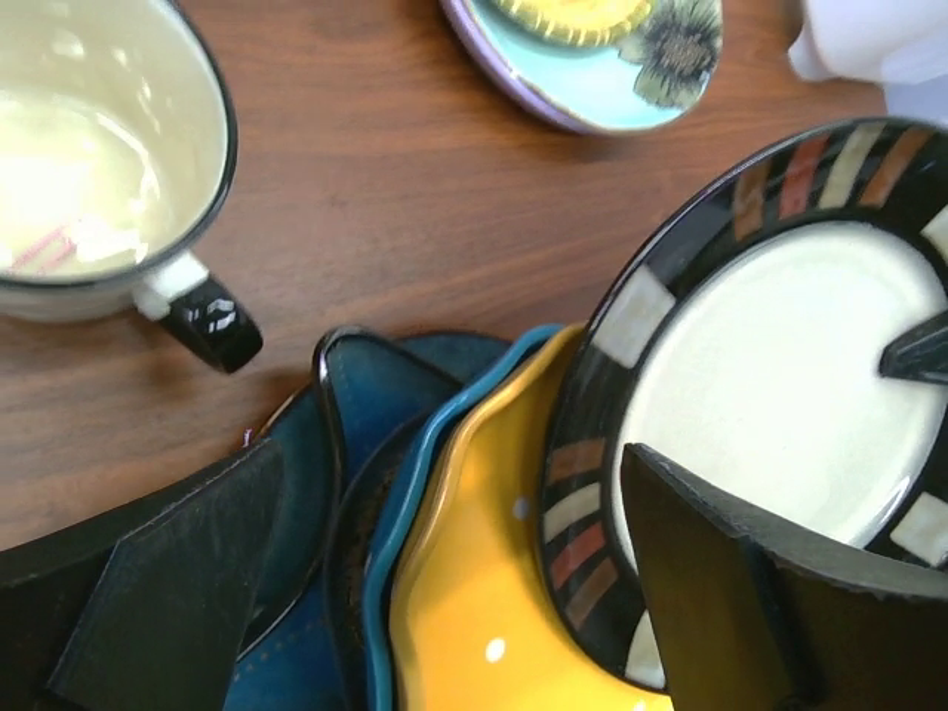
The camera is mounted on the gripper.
Would a leftward sideways sweep of the gripper, in the camera's view, be the direction that could clip the black handle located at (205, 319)?
(A) yes
(B) no
-> A
Does the black handle lie within pixel columns width / 2 to width?
(A) yes
(B) no
-> B
